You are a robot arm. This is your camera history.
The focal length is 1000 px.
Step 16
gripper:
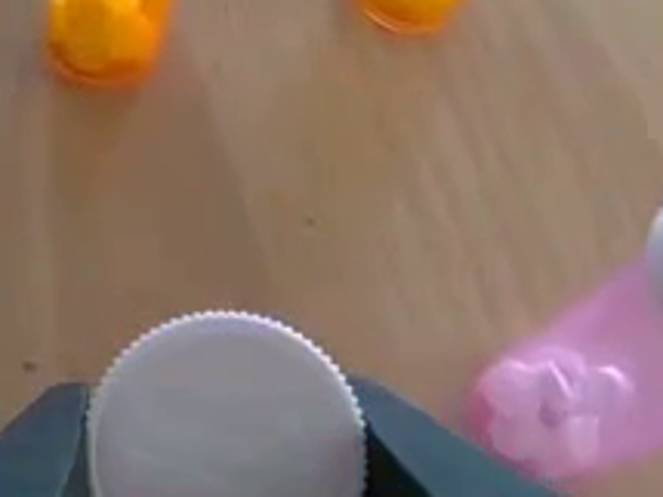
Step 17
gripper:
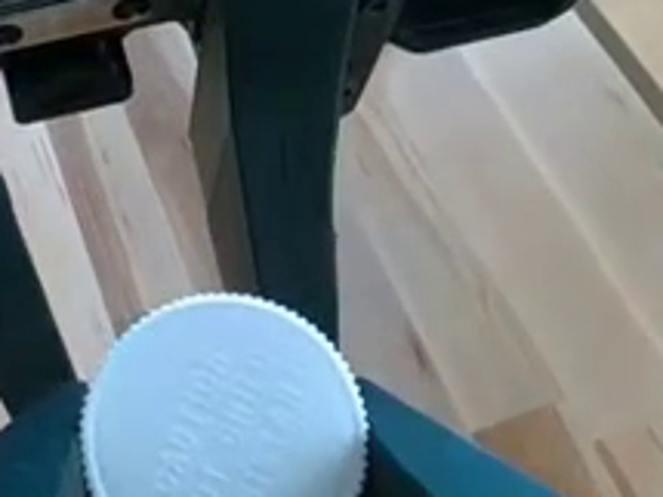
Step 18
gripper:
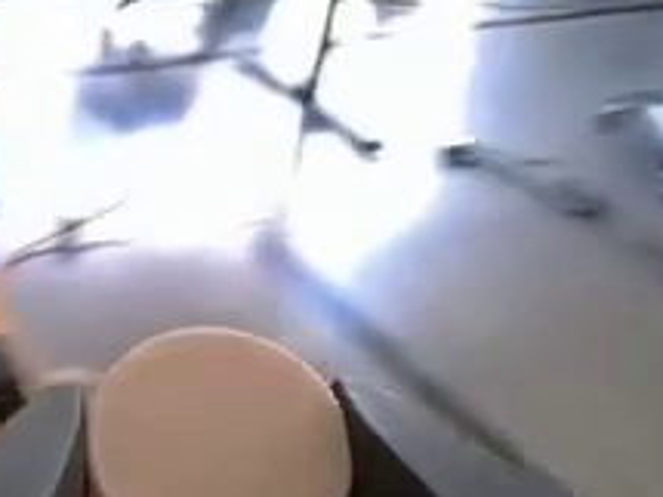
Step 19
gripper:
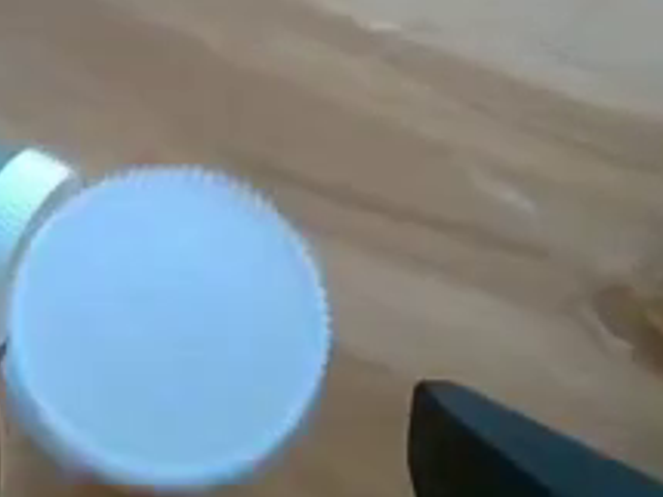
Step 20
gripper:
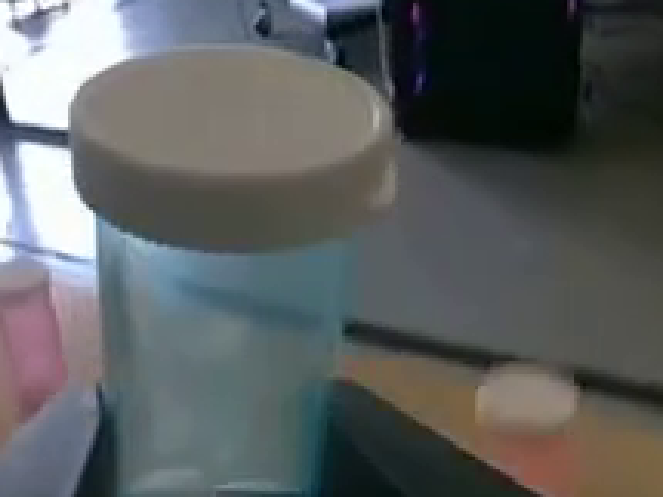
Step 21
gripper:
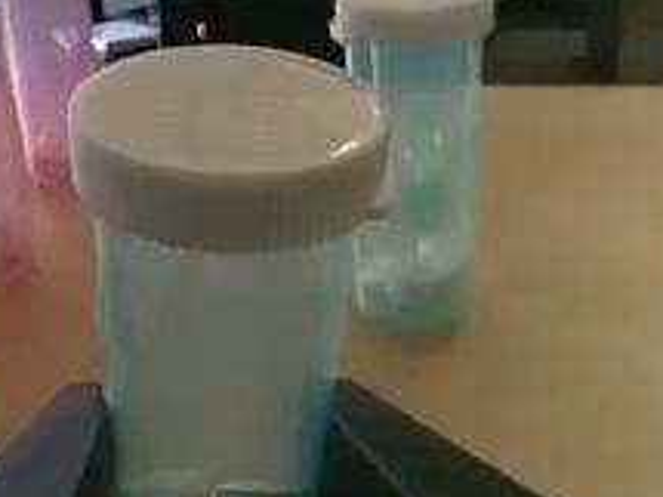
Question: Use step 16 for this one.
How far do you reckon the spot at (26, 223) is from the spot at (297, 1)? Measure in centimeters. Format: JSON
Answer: {"value_cm": 7.4}

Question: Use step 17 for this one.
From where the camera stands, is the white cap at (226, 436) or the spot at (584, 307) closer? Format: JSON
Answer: {"value": "white cap at (226, 436)"}

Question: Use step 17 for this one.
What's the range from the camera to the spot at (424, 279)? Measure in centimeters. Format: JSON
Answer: {"value_cm": 49.3}

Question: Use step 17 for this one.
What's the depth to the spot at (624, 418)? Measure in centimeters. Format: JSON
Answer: {"value_cm": 45.9}

